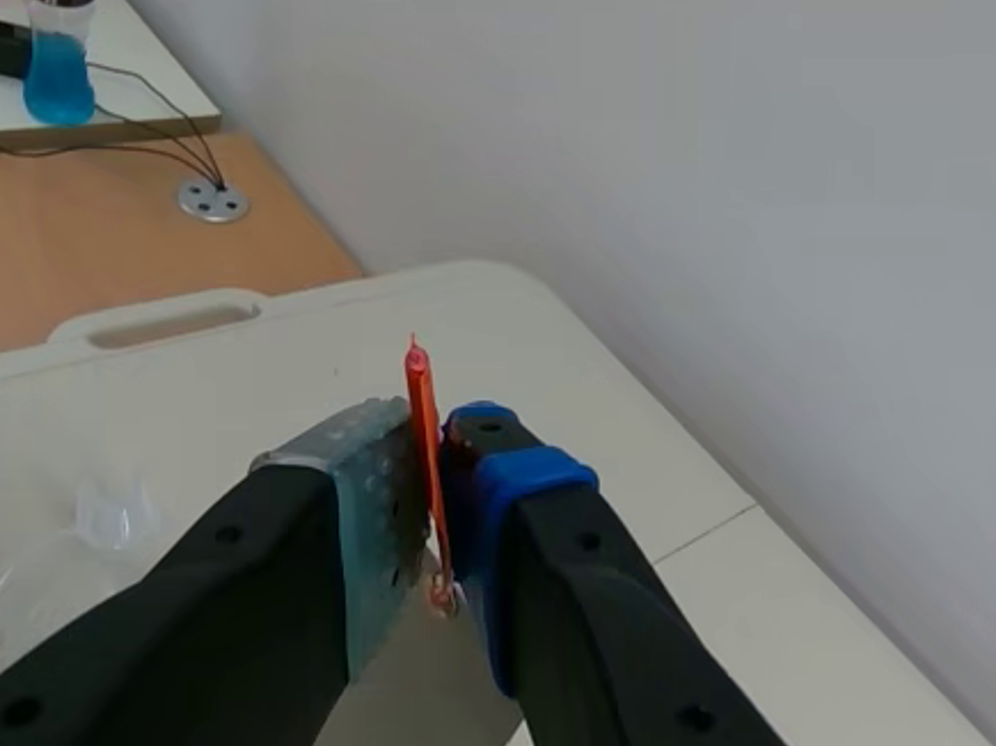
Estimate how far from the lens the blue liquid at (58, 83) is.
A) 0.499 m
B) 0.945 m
B
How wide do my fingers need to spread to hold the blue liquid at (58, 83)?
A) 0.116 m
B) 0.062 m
B
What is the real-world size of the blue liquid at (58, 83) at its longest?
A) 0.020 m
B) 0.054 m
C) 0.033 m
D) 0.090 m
D
